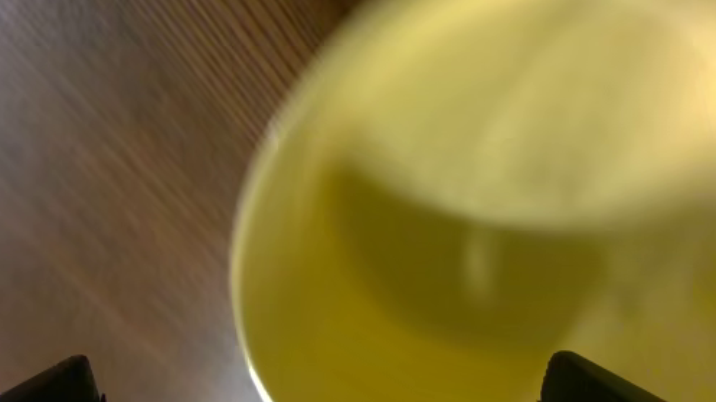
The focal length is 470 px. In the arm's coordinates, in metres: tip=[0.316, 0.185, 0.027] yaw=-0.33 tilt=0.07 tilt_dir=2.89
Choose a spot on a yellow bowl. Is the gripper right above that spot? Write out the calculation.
Yellow bowl: pixel (415, 293)
Where the gripper would land: (325, 335)
Gap right in the picture ≈ 0.023 m
Gap up in the picture ≈ -0.003 m
Picture right, in the arm's axes = (cos(yaw), sin(yaw)) = (cos(-0.33), sin(-0.33)) = (0.946, -0.324)
Picture up, in the arm's axes = (-sin(yaw), cos(yaw)) = (0.324, 0.946)
Move = gap right × picture right + gap up × picture up = 0.023 × (0.946, -0.324) + (-0.003) × (0.324, 0.946) = (0.021, -0.010) m
New position = tip + move = (0.316, 0.185) + (0.021, -0.010) = (0.337, 0.175) m
Distance to move = √(0.021² + (-0.010)²) = 0.023 m
Lined up (within 0.02 m)? 0.023 ≥ 0.02, so no
